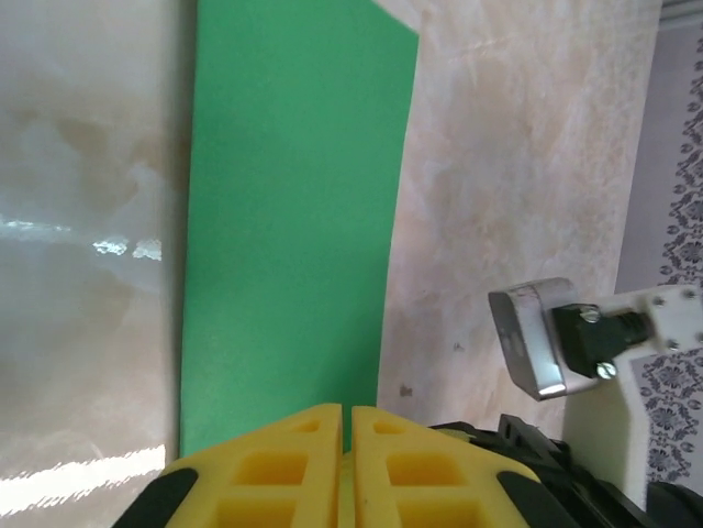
> How much further from the camera does pixel 291,332 appear to be than pixel 486,459? Reply in plain English.
Along the depth axis, pixel 291,332 lies beyond pixel 486,459 by 8.2 centimetres.
> How much further from the camera does pixel 497,213 appear to be than pixel 25,198? Reply in plain English.
Along the optical axis, pixel 497,213 is offset behind pixel 25,198 by 17.6 centimetres.
> What's the camera's distance to pixel 670,206? Reply in plain English.
Measured from the camera, pixel 670,206 is 62.1 centimetres away.
> I need to know: is pixel 346,206 over 30 centimetres from the camera?
nope
> What's the z-distance of pixel 268,352 from the camera? Reply in plain English.
From where the picture was taken, pixel 268,352 is about 14.3 centimetres away.
> From pixel 25,198, how far is pixel 346,206? Reply in plain English.
From pixel 25,198 to pixel 346,206 it is 9.9 centimetres.
